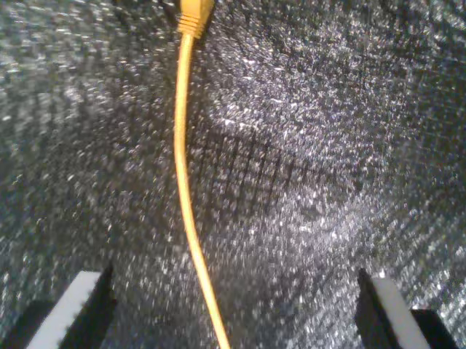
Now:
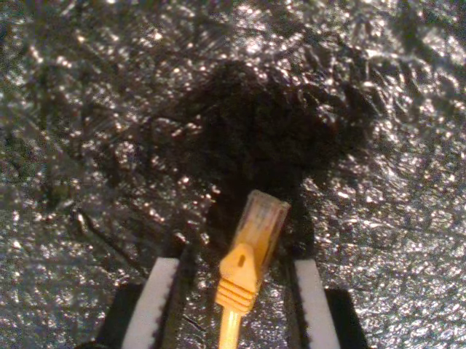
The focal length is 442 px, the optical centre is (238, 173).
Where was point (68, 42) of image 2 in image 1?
out of view
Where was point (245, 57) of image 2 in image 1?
out of view
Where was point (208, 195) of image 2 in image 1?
out of view
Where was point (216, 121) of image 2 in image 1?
out of view
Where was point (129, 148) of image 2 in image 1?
out of view
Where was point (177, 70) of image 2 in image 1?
out of view
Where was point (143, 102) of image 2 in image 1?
out of view
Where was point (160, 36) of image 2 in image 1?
out of view
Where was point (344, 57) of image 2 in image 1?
out of view
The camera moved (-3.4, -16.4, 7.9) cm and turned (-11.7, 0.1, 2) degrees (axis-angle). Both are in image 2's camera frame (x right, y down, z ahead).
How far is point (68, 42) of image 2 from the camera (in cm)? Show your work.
Same point in image 1: out of view, so can't triangulate
Depth ≈ 11.1 cm
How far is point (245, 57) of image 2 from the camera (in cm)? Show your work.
Same point in image 1: out of view, so can't triangulate
Depth ≈ 11.8 cm
